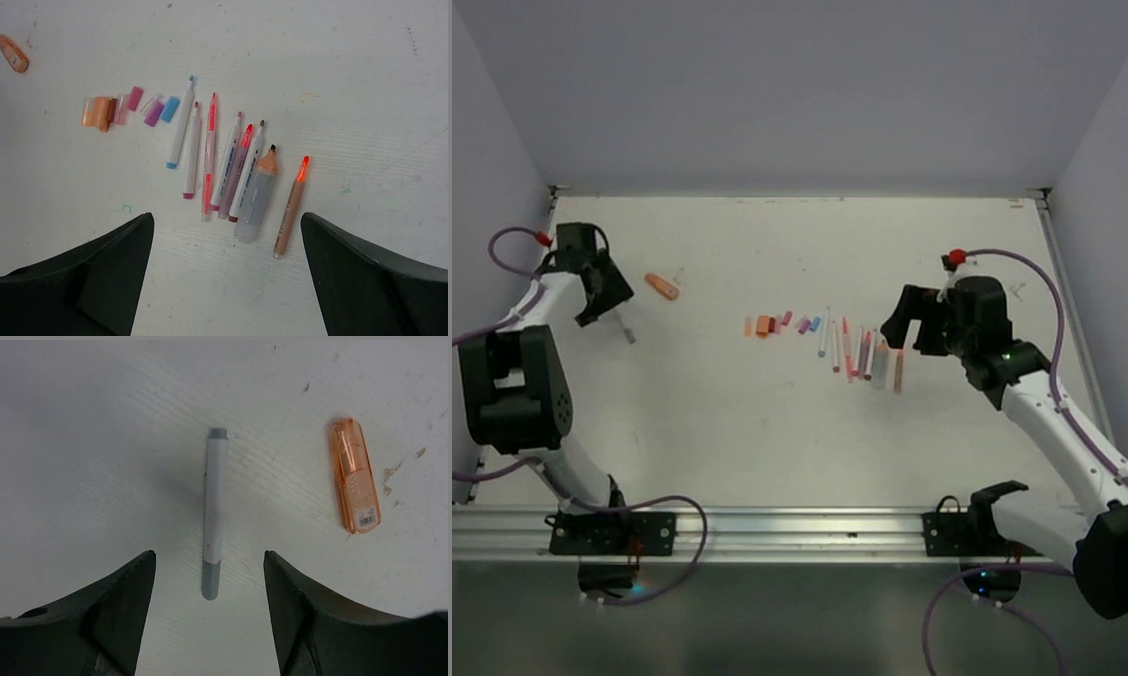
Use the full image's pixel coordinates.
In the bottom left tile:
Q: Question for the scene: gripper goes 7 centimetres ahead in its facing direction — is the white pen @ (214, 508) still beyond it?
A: No.
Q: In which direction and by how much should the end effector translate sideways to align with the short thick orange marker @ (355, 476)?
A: 9.9 centimetres right to line up with the short thick orange marker @ (355, 476).
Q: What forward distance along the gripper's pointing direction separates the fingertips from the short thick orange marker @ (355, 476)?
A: Looks like 6.4 centimetres.
